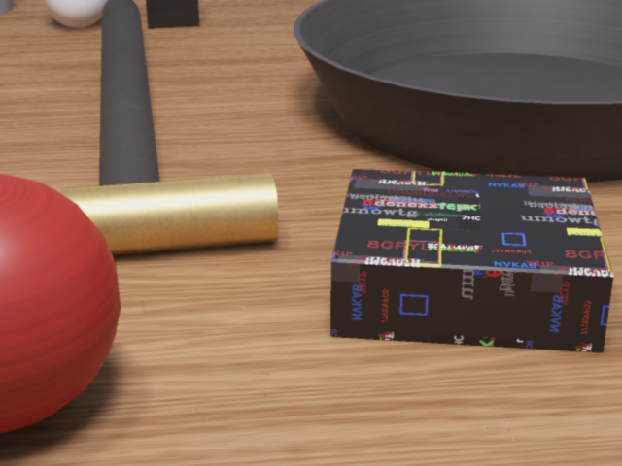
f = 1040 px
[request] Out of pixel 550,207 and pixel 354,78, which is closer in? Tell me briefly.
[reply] Going with pixel 550,207.
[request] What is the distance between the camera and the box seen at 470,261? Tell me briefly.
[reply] The camera is 33.1 cm from the box seen at 470,261.
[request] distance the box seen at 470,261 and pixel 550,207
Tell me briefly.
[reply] Roughly 5.3 cm in a straight line.
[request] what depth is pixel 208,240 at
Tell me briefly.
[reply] 39.6 cm from the camera.
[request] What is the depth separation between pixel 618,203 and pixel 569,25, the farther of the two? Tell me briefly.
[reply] Close to 18.0 cm.
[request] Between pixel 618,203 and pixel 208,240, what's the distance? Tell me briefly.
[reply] It comes to 17.6 cm.
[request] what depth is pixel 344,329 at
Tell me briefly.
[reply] It's about 34.4 cm away.
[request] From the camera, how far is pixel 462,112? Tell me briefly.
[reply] It's 43.6 cm away.
